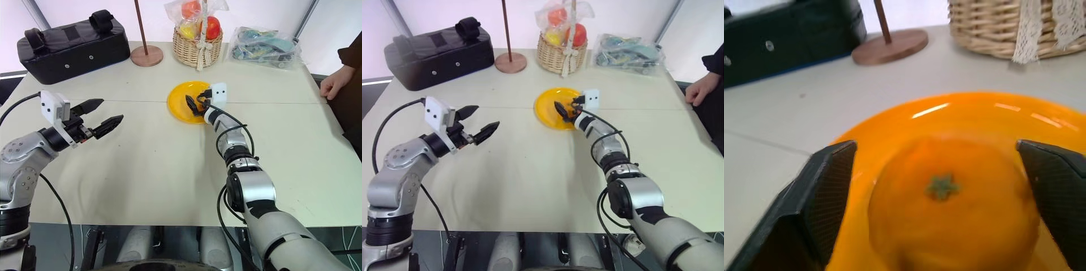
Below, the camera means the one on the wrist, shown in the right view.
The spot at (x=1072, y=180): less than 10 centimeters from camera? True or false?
true
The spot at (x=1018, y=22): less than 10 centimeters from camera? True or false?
false
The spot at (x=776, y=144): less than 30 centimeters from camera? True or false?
true
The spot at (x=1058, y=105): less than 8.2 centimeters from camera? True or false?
false
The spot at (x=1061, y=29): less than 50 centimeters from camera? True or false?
true
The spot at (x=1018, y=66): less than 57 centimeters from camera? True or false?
true
